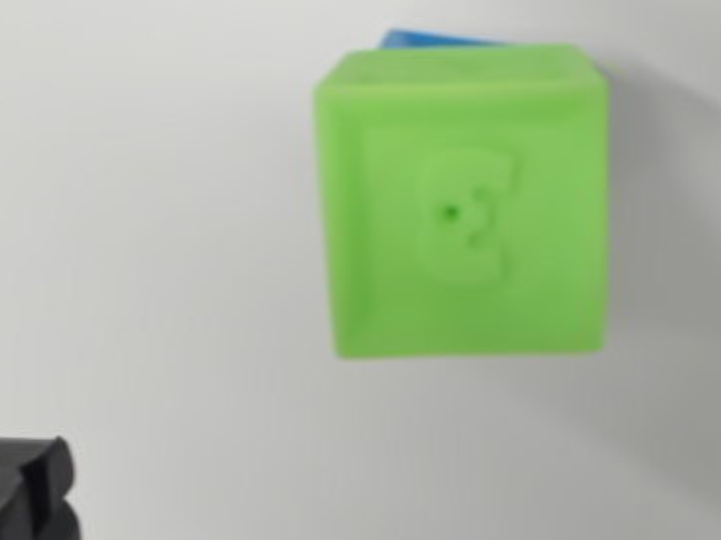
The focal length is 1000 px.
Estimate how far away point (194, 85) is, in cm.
28.4
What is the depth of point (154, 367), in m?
0.309
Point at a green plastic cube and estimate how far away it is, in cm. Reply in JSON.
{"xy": [461, 154], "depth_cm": 18.7}
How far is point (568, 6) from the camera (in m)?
0.278
